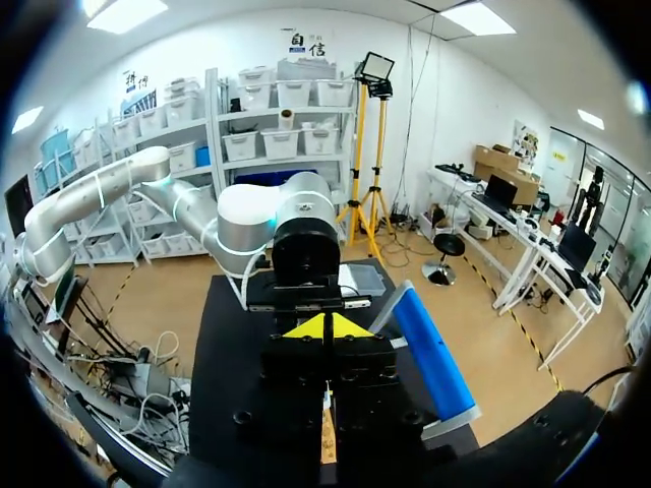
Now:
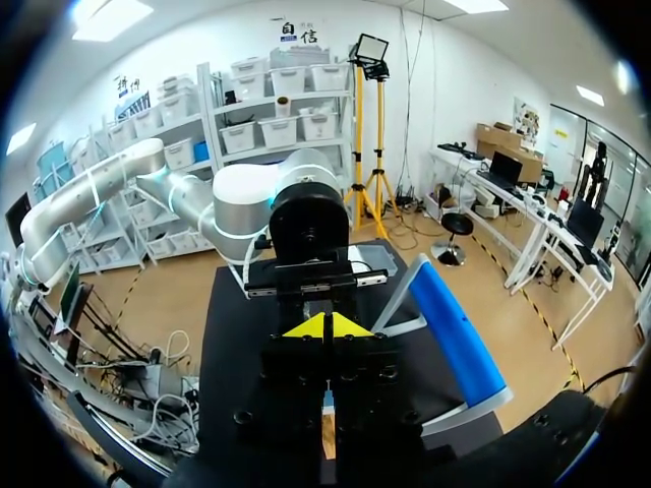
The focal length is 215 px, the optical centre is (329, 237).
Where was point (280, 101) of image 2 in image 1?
[284, 113]
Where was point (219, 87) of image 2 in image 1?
[225, 94]
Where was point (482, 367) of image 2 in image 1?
[454, 386]
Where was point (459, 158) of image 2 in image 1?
[455, 179]
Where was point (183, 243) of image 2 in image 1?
[178, 245]
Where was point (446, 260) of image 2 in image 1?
[436, 279]
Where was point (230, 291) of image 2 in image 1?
[225, 297]
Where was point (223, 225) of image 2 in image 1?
[225, 241]
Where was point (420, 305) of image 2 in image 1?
[402, 327]
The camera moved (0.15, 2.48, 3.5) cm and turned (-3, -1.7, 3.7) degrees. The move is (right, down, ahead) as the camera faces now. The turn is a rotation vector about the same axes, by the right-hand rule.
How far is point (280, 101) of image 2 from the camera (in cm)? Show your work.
Same point in image 1: (284, 113)
Lens distortion: too large to triangulate
Estimated depth ≈ 126.1 cm
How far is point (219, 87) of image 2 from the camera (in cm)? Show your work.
Same point in image 1: (225, 94)
Lens distortion: too large to triangulate
Estimated depth ≈ 146.5 cm
